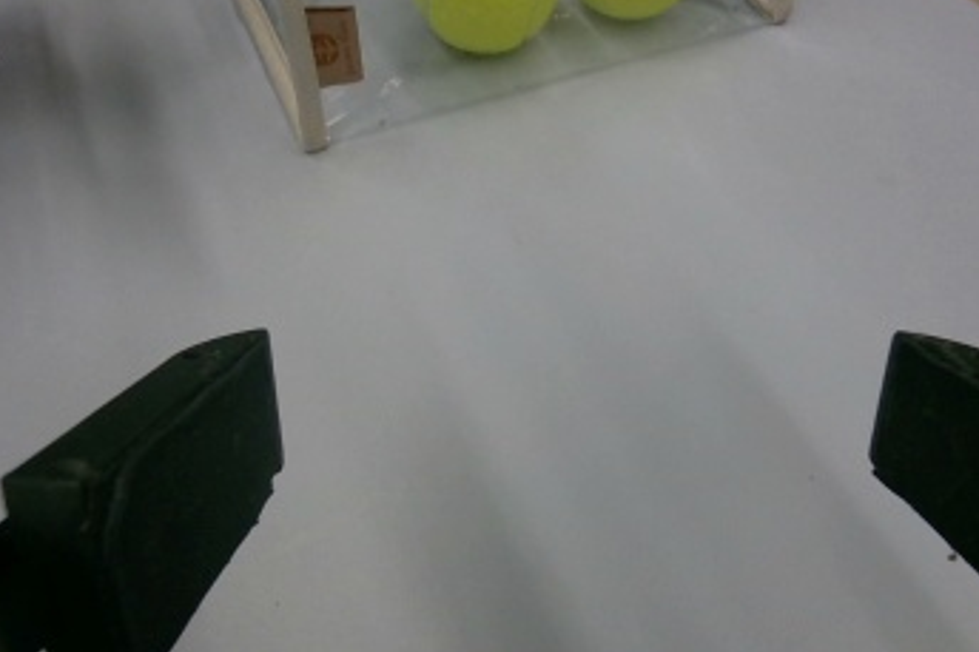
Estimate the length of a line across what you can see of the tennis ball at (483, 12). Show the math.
Real size ~ 5.8 cm
Edges: (422, 12), (550, 12)
Apparent size = 550 - 422 = 128 px
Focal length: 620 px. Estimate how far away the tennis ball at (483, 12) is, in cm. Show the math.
Depth = focal length * real size / apparent size = 620 * 5.8 / 128 = 28.1 cm
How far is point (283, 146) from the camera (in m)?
0.260
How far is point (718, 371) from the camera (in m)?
0.214
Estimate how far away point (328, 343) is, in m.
0.214
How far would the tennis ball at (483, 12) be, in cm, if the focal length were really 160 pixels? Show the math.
Depth = focal length * real size / apparent size = 160 * 5.8 / 128 = 7.2 cm
